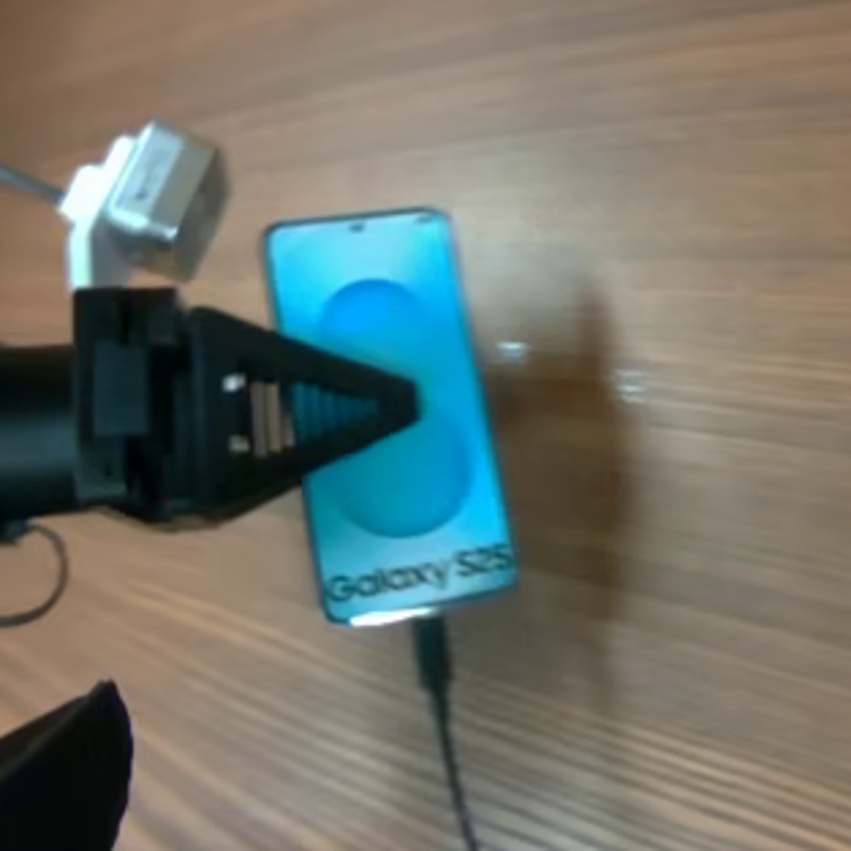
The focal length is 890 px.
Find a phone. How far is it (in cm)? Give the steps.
Location: (409, 515)
Edges: (357, 216), (424, 612)
Span in the image = √((424 - 357)² + (612 - 216)²) = 402 px
Real span ≈ 14.3 cm
Distance from the camera = focal length × real span / span in the image = 890 × 14.3 / 402 = 31.7 cm
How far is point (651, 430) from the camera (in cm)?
34.4
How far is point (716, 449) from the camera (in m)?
0.33
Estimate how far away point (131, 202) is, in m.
0.28
